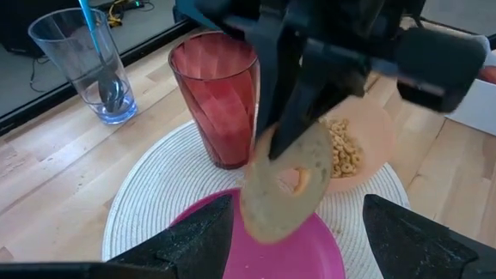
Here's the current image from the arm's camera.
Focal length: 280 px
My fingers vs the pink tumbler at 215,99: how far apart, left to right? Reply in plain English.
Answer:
From here, 0.068m left.
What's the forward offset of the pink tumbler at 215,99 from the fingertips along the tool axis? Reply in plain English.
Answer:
About 0.180m.
